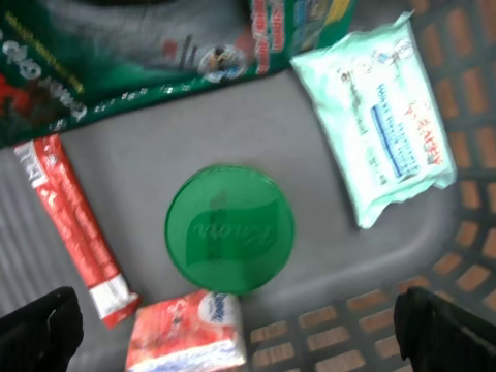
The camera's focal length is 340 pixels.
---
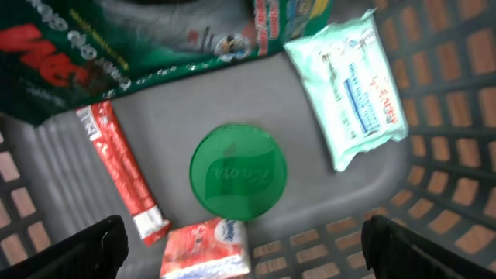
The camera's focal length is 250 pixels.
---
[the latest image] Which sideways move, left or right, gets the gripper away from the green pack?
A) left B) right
A
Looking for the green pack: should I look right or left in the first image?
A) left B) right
B
